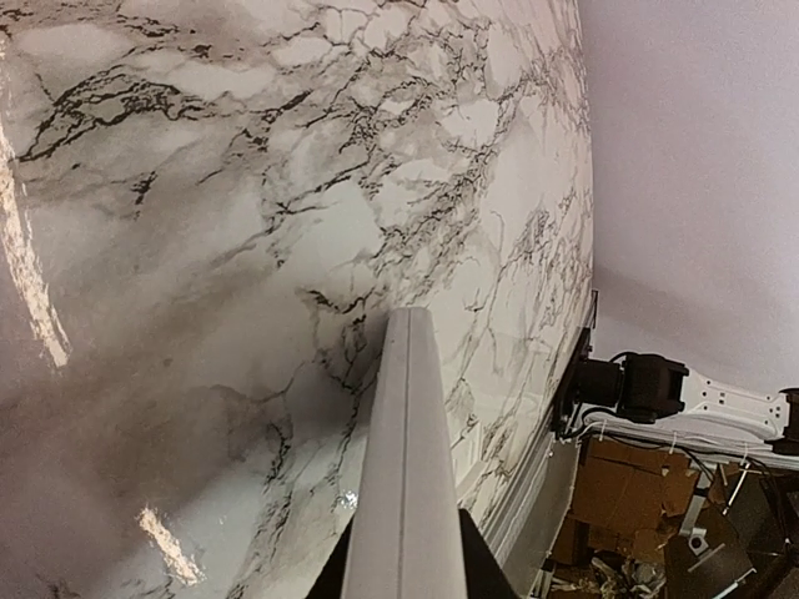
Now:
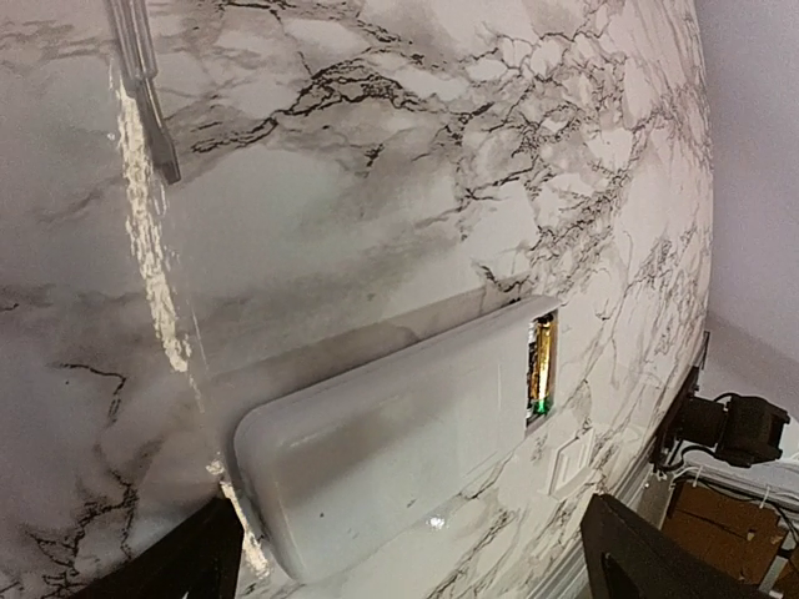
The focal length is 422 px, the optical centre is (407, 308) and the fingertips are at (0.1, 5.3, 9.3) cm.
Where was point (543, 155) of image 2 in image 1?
[383, 143]
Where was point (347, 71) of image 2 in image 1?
[102, 86]
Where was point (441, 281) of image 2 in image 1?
[257, 321]
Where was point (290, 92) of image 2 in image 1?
[26, 131]
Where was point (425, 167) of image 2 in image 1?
[217, 188]
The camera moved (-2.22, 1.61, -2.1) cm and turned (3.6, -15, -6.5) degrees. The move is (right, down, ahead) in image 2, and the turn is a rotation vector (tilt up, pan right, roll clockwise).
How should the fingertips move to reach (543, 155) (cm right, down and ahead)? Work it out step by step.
Match in image 1: (383, 143)
Lens distortion: too large to triangulate
Estimated depth ≈ 16.4 cm
Right of the camera ≈ 5.7 cm
Down from the camera ≈ -6.4 cm
From the fingertips = (right, down, depth) − fingertips = (5.7, -6.4, 16.4) − (0.1, 5.3, 9.3) = (5.6, -11.7, 7.1) cm
Would the fingertips close on that exact spot? no
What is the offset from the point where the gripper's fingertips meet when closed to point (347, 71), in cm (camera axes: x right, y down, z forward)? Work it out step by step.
Match in image 1: (102, 86)
Lens distortion: too large to triangulate
Estimated depth ≈ 9.8 cm
Right of the camera ≈ -1.6 cm
Down from the camera ≈ -6.2 cm
From the fingertips = (right, down, depth) − fingertips = (-1.6, -6.2, 9.8) − (0.1, 5.3, 9.3) = (-1.7, -11.5, 0.5) cm
Would the fingertips close on that exact spot? no
